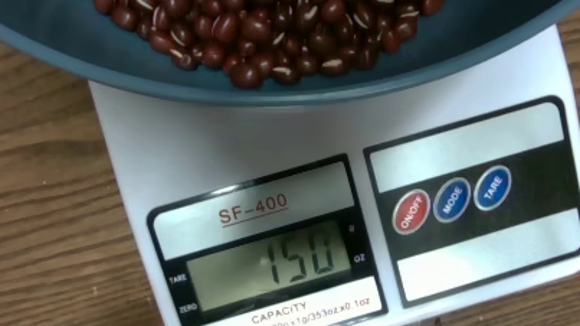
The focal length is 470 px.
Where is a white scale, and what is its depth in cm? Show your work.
Pixel: (336, 221)
Edge pixels: (136, 236), (578, 125)
Size in pixels = √((578 − 136)² + (236 − 125)²) = 456 px
Actual size ≈ 15.1 cm
Distance = focal length × actual size ÷ size in pixels = 470 × 15.1 ÷ 456 = 15.6 cm
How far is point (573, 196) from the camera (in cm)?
15.9
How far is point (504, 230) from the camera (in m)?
0.16
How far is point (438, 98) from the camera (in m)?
0.15
